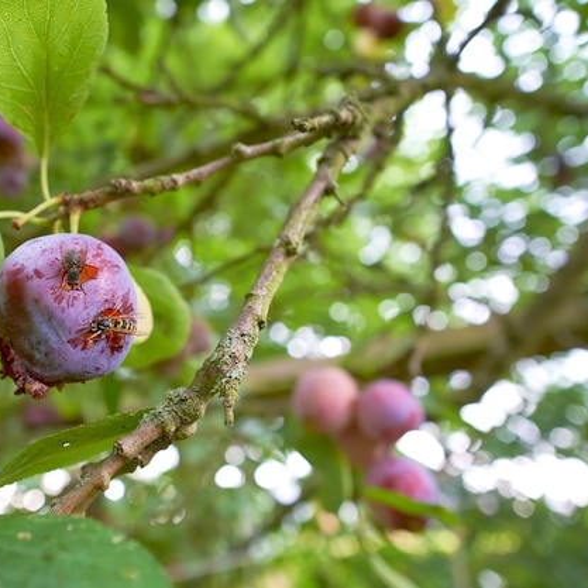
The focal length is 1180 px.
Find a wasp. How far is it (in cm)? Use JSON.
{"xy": [110, 329], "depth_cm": 28.2}
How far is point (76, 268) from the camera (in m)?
0.277
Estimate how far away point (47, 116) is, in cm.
33.2
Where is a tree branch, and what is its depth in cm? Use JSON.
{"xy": [236, 336], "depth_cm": 26.6}
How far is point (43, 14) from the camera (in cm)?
29.8
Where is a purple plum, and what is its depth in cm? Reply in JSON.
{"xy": [61, 312], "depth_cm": 27.6}
